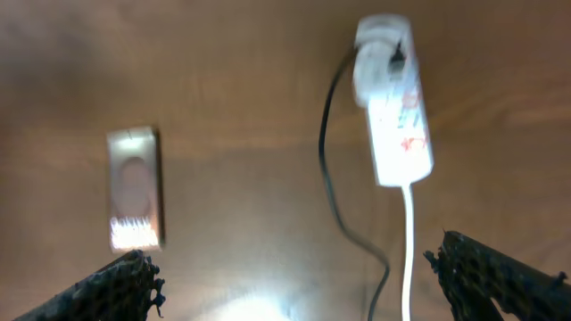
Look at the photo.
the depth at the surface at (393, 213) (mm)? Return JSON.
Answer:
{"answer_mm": 352}
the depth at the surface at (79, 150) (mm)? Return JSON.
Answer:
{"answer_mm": 418}
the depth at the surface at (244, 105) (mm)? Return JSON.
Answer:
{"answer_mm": 393}
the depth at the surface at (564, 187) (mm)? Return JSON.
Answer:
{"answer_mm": 331}
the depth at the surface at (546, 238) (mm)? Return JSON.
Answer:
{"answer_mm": 327}
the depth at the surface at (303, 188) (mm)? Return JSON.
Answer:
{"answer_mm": 370}
